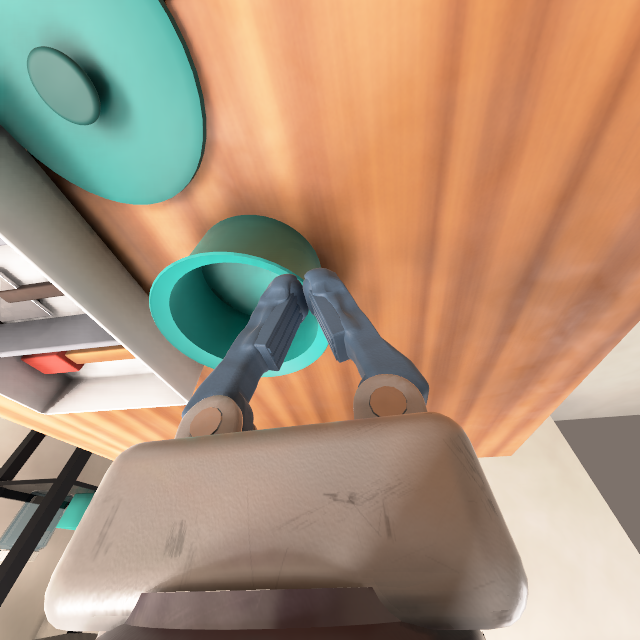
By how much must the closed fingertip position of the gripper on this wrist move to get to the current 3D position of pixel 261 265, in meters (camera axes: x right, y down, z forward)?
(-0.024, -0.013, 0.009)

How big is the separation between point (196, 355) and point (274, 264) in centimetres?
10.4

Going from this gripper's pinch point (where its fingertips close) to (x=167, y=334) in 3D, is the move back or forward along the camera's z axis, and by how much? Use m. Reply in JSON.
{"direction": "forward", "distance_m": 0.046}

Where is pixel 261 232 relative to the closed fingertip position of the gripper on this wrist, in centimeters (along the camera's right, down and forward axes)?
(-2.9, -3.9, 3.2)

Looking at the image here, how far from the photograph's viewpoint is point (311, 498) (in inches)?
1.57

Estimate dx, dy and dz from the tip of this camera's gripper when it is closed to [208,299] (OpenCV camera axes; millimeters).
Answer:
(-85, -2, 85)

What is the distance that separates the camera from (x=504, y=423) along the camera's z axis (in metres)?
0.402

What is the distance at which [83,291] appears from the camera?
16.6cm

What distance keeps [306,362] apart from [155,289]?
10.6cm

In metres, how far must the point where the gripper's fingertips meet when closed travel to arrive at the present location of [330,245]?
0.076

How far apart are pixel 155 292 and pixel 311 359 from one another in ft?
0.349

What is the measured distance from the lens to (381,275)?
0.204 meters

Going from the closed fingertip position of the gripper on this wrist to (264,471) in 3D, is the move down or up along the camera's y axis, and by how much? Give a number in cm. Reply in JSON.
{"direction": "down", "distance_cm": 4.1}

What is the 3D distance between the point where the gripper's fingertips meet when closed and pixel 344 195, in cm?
7.8

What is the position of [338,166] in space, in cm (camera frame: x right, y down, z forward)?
(1.1, -9.1, 14.9)

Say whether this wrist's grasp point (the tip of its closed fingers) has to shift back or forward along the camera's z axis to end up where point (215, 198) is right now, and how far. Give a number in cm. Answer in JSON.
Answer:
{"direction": "forward", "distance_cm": 4.1}

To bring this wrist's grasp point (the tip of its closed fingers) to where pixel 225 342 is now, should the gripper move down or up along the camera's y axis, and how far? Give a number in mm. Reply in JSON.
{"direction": "down", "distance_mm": 33}

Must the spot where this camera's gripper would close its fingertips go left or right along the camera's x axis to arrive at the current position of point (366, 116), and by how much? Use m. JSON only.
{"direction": "right", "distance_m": 0.031}

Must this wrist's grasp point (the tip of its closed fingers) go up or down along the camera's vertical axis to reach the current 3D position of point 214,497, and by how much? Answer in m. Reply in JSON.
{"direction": "down", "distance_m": 0.045}

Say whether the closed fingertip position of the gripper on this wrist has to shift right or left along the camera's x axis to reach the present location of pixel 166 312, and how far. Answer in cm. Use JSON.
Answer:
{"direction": "left", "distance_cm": 8.9}
